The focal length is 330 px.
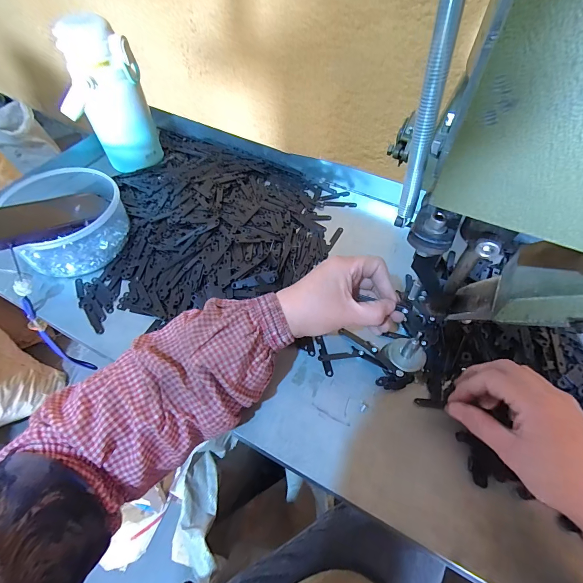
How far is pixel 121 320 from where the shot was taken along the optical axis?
1.298 feet

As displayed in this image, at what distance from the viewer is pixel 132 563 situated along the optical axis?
0.91 metres

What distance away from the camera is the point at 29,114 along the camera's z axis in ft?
5.59

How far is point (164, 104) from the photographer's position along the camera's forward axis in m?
1.56

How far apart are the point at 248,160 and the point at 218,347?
0.39 meters

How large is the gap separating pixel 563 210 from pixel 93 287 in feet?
1.54

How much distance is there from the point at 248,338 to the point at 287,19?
1225 mm

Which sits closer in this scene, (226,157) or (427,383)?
(427,383)

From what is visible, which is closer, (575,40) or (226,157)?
(575,40)

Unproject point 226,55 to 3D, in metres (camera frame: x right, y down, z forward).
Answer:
(-0.252, -0.917, 1.278)

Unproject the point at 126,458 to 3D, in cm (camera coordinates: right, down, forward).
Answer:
(-13.6, 13.8, 26.8)

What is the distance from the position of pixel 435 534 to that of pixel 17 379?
1287 mm

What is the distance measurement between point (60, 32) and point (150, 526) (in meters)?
1.13

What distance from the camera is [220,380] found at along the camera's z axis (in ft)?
0.88

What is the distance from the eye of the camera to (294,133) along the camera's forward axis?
4.500ft

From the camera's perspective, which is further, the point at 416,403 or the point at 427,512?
the point at 416,403

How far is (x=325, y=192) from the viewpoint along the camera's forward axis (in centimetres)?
53.0

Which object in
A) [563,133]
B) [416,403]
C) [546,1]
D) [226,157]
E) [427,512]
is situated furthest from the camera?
[226,157]

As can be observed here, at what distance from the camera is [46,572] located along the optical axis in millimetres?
198

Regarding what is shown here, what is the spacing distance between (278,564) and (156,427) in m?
0.31

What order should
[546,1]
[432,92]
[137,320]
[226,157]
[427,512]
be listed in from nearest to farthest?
[546,1] → [432,92] → [427,512] → [137,320] → [226,157]

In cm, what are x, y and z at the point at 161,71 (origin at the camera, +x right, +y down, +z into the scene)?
(-59.3, -100.0, 149.9)

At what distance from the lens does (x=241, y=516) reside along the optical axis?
0.85 m
